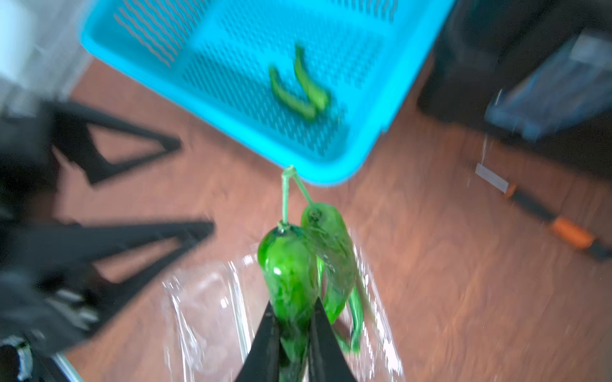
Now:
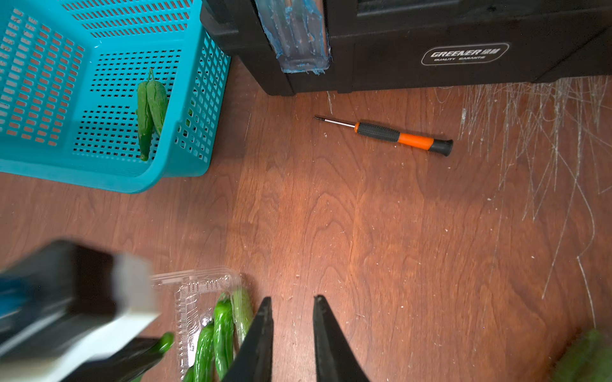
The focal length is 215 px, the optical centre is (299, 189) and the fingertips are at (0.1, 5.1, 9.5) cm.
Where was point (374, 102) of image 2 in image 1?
[533, 171]
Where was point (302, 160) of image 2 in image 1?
[434, 197]
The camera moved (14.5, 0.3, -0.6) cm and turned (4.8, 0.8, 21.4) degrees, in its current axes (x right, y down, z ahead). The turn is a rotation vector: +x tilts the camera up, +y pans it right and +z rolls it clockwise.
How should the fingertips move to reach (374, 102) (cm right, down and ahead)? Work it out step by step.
In image 1: (533, 171)
Lens distortion: small
Corrected for the turn = (533, 171) rotated by (-4.8, -0.8, -21.4) degrees = (504, 108)
Disparity in x = 504 − 374 = 130 px
Pixels from centre = 504 − 299 = 205 px
Depth = (focal length × move right − pixels from centre × move ahead) / disparity = (215 × 14.5 − 205 × (-0.6)) / 130 = (3117.5 − (-123)) / 130 = 3240.5 / 130 = 24.9 cm
Right of the camera ≈ 8.7 cm
Down from the camera ≈ -9.4 cm
Offset = (right, down, depth) − fingertips = (8.7, -9.4, 24.9) − (0.1, 5.1, 9.5) = (8.6, -14.5, 15.4) cm
Between the fingers? no
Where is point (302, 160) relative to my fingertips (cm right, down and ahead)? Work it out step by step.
In image 1: (434, 197)
Lens distortion: small
Corrected for the turn = (434, 197) rotated by (-4.8, -0.8, -21.4) degrees = (427, 166)
Disparity in x = 427 − 302 = 125 px
Pixels from centre = 427 − 299 = 128 px
Depth = (focal length × move right − pixels from centre × move ahead) / disparity = (215 × 14.5 − 128 × (-0.6)) / 125 = (3117.5 − (-76.8)) / 125 = 3194.3 / 125 = 25.6 cm
Right of the camera ≈ 0.4 cm
Down from the camera ≈ -3.2 cm
Offset = (right, down, depth) − fingertips = (0.4, -3.2, 25.6) − (0.1, 5.1, 9.5) = (0.3, -8.3, 16.1) cm
Between the fingers? no
